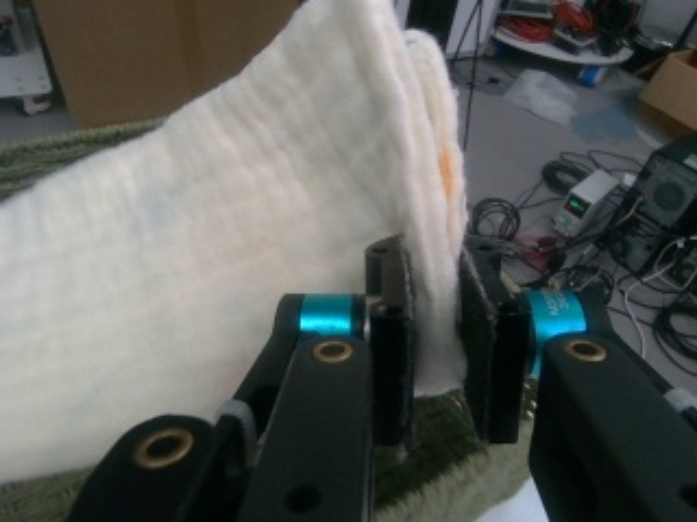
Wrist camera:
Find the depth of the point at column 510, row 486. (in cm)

about 24.8 cm

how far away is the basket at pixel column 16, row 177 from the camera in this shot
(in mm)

about 270 mm

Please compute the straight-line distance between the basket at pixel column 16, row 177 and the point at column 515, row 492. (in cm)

about 33.1 cm

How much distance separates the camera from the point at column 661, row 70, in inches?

about 80.5 in

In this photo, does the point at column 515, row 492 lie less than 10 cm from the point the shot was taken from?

no

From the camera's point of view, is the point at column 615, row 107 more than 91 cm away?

yes

